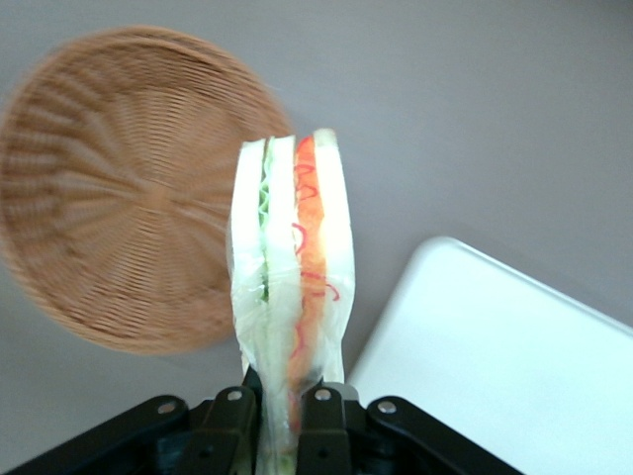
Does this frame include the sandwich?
yes

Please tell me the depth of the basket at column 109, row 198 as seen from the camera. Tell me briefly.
In camera coordinates, the basket at column 109, row 198 has a depth of 15 inches.

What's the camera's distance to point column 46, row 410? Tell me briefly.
In this image, the depth of point column 46, row 410 is roughly 17 inches.

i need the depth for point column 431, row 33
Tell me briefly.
In this image, the depth of point column 431, row 33 is roughly 15 inches.

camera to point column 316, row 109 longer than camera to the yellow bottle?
I'd need a view that shows the yellow bottle, and this one doesn't.

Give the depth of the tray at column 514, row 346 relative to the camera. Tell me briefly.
From the lens, the tray at column 514, row 346 is about 16 inches away.

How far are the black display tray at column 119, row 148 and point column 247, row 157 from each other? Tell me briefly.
This photo doesn't show any black display tray.

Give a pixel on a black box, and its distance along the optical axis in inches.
I can't tell, because I don't see any black box.

